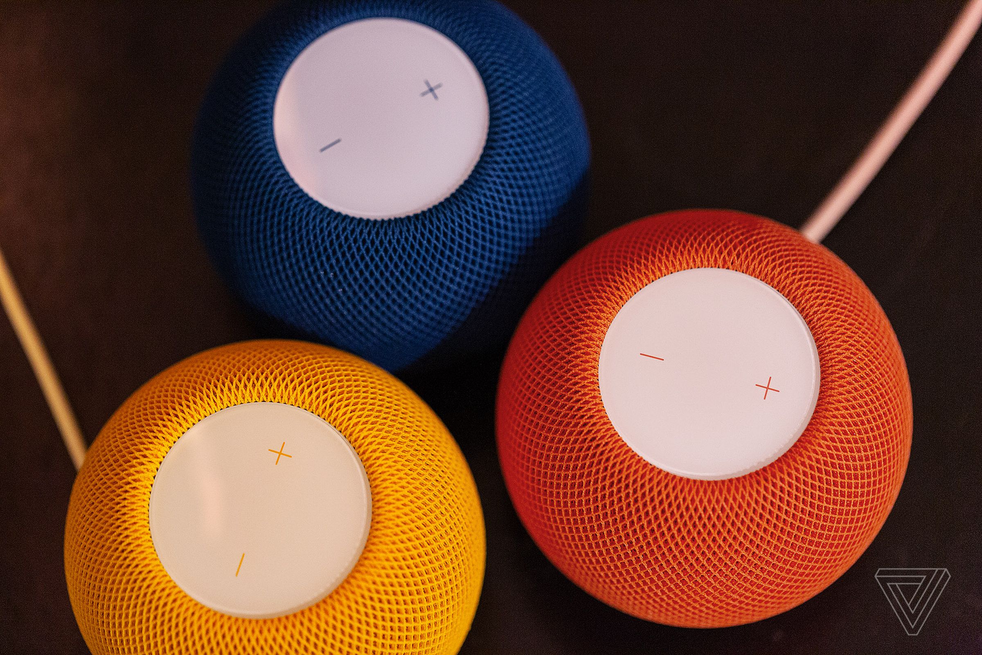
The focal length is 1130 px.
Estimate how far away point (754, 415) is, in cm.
25.8
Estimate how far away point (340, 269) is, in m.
0.276
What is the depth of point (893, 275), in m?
0.351
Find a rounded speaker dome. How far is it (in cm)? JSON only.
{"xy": [703, 419], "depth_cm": 25.8}
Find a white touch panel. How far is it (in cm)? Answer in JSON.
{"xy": [709, 374], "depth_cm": 26.0}
